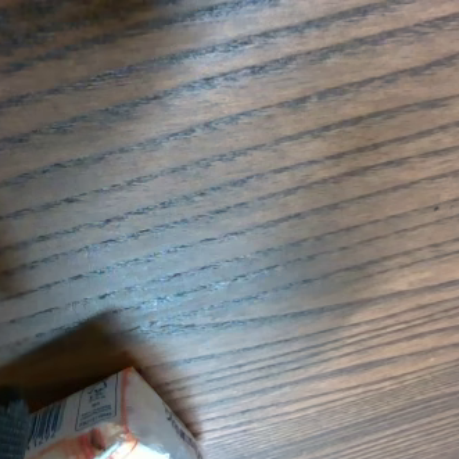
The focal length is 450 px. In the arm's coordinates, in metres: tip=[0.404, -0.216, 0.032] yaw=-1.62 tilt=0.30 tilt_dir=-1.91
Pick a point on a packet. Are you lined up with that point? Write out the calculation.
Packet: at (113, 449)
Spot straight below the gripper: (213, 303)
Offset right in the picture ≈ -0.031 m
Offset up in the picture ≈ -0.020 m
Picture right, in the arm's axes = (cos(yaw), sin(yaw)) = (cos(-1.62), sin(-1.62)) = (-0.049, -0.999)
Picture up, in the arm's axes = (-sin(yaw), cos(yaw)) = (0.999, -0.049)
Move = offset right × picture right + offset up × picture up = -0.031 × (-0.049, -0.999) + (-0.020) × (0.999, -0.049) = (-0.018, 0.032) m
Goal = tip + move = (0.404, -0.216) + (-0.018, 0.032) = (0.386, -0.184) m
Length of the move = √((-0.018)² + 0.032²) = 0.037 m
Lined up (within 0.02 m)? 0.037 ≥ 0.02, so no
